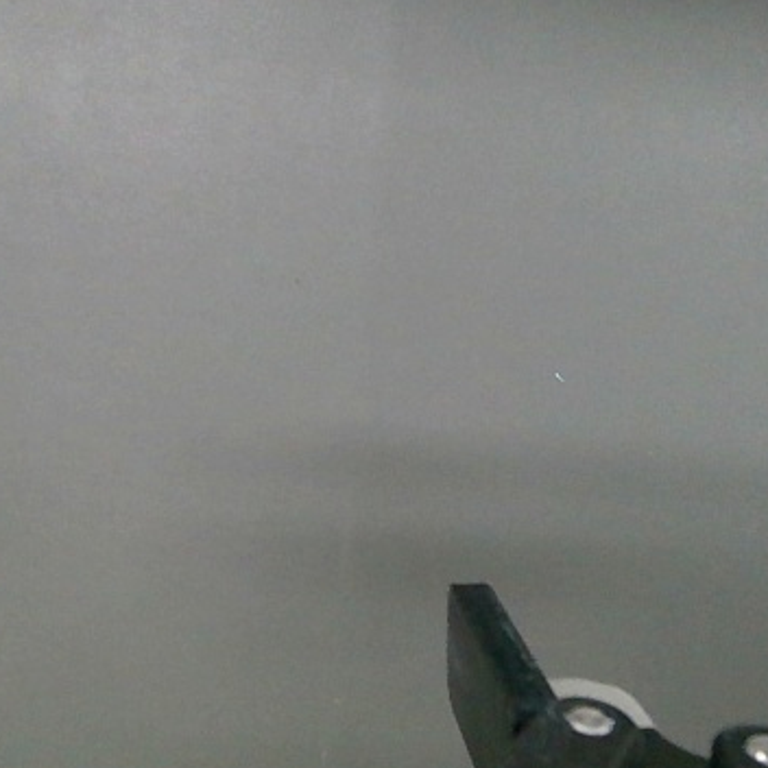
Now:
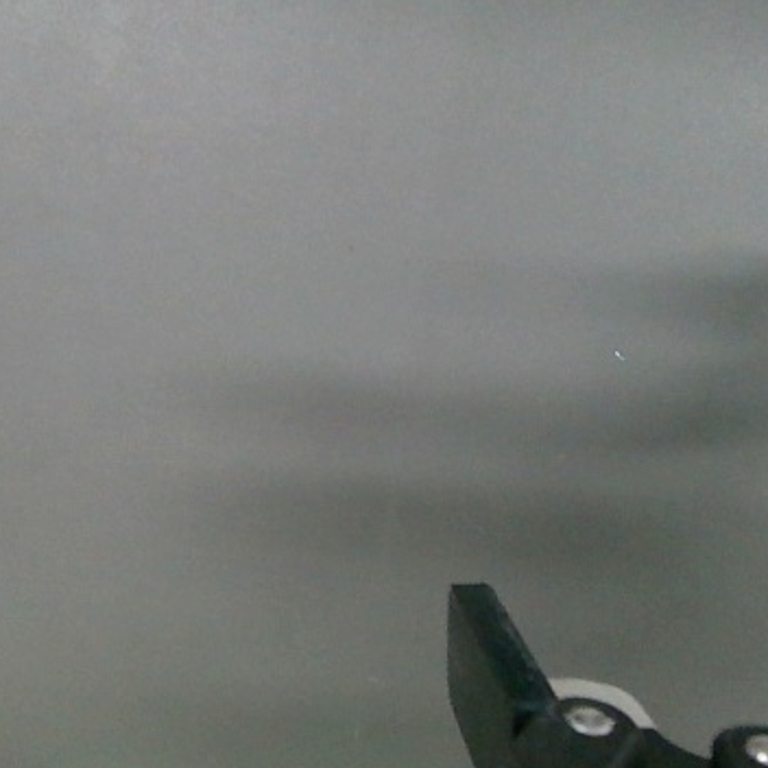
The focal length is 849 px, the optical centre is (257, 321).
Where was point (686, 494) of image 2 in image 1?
[632, 509]
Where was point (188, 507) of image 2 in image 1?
[152, 531]
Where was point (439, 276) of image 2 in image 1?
[381, 305]
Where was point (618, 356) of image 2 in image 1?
[557, 377]
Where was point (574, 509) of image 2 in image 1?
[524, 527]
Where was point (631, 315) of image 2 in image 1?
[567, 337]
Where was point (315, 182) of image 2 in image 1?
[260, 220]
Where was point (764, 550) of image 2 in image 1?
[714, 564]
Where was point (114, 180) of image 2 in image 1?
[74, 224]
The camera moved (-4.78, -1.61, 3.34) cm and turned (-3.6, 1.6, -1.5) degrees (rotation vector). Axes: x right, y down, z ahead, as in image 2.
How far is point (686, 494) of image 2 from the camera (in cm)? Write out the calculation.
In image 1: (632, 509)
Lens distortion: small
With the camera's turn undone = (632, 509) rotated by (3.6, -1.6, 1.5) degrees = (595, 461)
Shift in x = 595 − 686 = -91 px
Pixels from centre = 595 − 257 = 338 px
Depth = (focal length × move right − pixels from centre × move ahead) ÷ shift = (849 × (-4.78) − 338 × 3.34) ÷ (-91) = (-4058.22 − 1128.92) ÷ (-91) = -5187.14 ÷ (-91) = 57.0 cm
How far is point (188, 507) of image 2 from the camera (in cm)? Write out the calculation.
In image 1: (152, 531)
Lens distortion: small
With the camera's turn undone = (152, 531) rotated by (3.6, -1.6, 1.5) degrees = (125, 473)
Shift in x = 125 − 188 = -63 px
Pixels from centre = 125 − 257 = -132 px
Depth = (focal length × move right − pixels from centre × move ahead) ÷ shift = (849 × (-4.78) − (-132) × 3.34) ÷ (-63) = (-4058.22 − (-440.88)) ÷ (-63) = -3617.34 ÷ (-63) = 57.4 cm
